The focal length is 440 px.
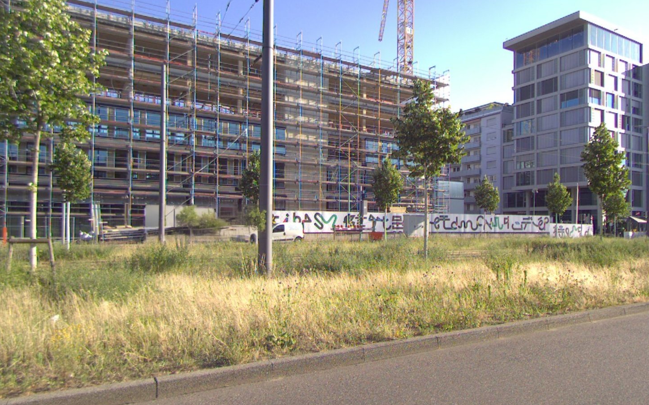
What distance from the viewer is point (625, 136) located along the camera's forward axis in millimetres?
78691

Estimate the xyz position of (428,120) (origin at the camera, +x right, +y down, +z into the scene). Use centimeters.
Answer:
(305, -231, 1293)

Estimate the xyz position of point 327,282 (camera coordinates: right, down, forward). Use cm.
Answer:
(6, 158, 909)

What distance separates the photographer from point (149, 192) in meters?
42.7

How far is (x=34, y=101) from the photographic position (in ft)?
27.8

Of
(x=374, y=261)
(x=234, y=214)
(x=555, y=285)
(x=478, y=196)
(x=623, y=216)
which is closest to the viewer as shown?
(x=555, y=285)

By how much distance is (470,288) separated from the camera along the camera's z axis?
801 centimetres

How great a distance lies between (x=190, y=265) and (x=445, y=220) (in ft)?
138

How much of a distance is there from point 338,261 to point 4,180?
124 ft

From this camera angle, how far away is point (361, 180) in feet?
182

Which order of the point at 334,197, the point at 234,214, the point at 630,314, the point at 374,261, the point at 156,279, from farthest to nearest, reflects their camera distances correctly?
the point at 334,197, the point at 234,214, the point at 374,261, the point at 156,279, the point at 630,314

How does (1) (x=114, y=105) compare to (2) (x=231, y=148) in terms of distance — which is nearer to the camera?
(1) (x=114, y=105)

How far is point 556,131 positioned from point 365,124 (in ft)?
116

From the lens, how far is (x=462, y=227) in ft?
169

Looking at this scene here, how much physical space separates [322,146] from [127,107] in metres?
21.3

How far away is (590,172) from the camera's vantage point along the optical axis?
17696 mm

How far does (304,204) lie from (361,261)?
40100 millimetres

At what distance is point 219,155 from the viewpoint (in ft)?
152

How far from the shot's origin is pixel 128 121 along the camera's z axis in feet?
133

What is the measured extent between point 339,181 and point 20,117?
44.2 m

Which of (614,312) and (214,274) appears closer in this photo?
(614,312)

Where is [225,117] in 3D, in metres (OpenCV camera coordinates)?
(-10.44, -8.68, 46.86)

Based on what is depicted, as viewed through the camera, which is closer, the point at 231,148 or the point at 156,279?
the point at 156,279
